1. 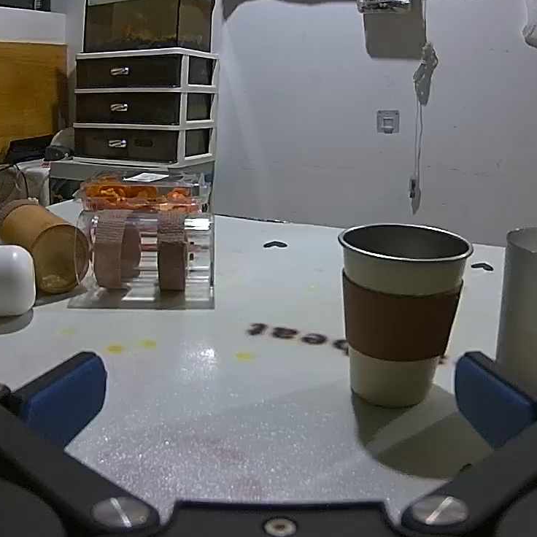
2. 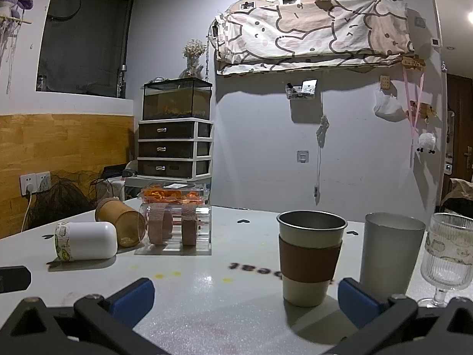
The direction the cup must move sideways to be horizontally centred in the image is left.
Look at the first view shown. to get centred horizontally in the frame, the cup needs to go left.
